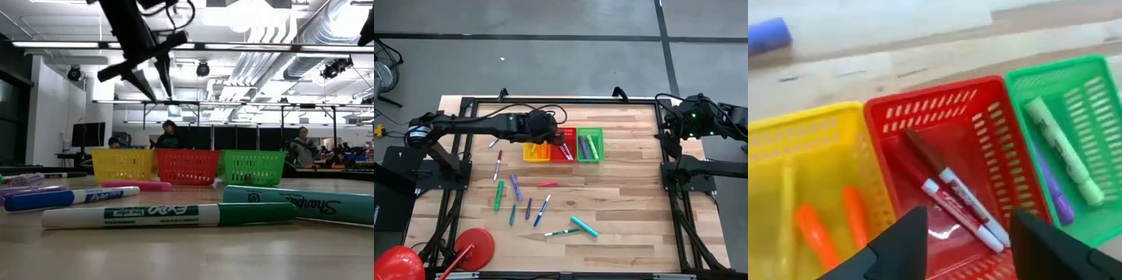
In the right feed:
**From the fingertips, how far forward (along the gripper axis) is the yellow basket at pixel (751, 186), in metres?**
0.109 metres

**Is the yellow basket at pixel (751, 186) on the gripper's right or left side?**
left

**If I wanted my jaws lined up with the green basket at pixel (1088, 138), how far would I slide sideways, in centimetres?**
13.2 centimetres right

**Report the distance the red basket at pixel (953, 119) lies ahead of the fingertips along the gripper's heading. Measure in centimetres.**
18.2 centimetres

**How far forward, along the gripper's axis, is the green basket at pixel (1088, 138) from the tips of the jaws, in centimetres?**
20.6 centimetres

